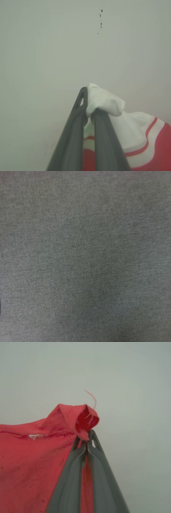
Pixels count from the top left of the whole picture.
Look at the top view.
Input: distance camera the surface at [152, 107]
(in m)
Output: 0.272 meters
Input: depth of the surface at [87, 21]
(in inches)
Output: 10.8 inches
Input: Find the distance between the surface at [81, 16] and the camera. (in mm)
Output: 278 millimeters
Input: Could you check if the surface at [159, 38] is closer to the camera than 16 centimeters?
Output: no
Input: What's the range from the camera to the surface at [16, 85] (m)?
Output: 0.245 meters
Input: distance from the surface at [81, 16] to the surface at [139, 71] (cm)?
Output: 19.6 centimeters
